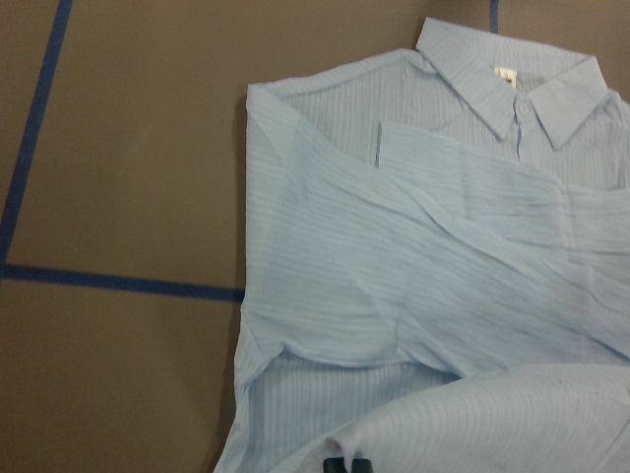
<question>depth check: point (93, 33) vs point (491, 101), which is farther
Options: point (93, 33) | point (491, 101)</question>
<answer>point (491, 101)</answer>
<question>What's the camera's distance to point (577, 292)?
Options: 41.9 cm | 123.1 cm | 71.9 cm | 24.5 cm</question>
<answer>41.9 cm</answer>
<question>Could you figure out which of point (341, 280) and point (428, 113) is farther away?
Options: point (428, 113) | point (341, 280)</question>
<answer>point (428, 113)</answer>
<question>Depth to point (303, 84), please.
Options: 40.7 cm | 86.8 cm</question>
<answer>40.7 cm</answer>
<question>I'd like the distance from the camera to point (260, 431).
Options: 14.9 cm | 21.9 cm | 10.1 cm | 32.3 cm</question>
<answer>32.3 cm</answer>
